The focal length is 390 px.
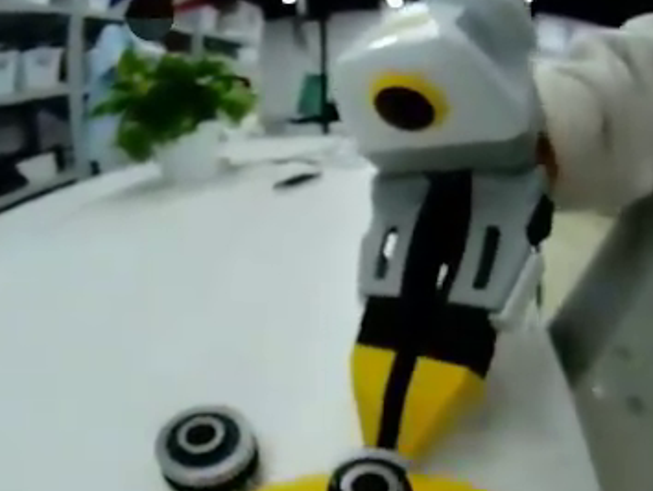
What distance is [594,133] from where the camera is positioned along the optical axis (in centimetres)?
17.4

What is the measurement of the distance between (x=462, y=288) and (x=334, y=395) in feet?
0.290

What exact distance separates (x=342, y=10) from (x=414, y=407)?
230.83 inches

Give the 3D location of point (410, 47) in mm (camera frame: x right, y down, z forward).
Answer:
(25, -64, 112)

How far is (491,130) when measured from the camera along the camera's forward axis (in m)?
0.124

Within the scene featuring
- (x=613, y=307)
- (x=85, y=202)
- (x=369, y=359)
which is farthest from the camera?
(x=85, y=202)

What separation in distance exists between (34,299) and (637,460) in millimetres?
479

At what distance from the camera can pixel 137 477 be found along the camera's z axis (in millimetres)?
134

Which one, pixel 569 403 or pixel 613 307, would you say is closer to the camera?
pixel 569 403

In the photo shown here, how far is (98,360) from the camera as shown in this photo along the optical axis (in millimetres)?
216

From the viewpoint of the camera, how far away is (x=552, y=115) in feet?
0.583

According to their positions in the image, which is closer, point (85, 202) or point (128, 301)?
point (128, 301)

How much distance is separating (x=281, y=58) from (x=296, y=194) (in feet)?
16.629

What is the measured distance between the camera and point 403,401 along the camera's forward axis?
14.3 centimetres

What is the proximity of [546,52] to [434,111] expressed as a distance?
5.687m

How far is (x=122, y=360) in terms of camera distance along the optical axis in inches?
8.49

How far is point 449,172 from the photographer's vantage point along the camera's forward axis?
16.5cm

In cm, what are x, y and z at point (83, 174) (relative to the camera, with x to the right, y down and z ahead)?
(-148.0, -47.0, 204.4)

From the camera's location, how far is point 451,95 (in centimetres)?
12.0

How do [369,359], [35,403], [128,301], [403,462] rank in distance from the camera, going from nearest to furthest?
[403,462]
[369,359]
[35,403]
[128,301]

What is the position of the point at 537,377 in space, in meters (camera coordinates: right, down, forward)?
(0.117, 0.071, 0.186)

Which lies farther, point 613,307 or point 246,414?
point 613,307

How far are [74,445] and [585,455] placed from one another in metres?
0.245
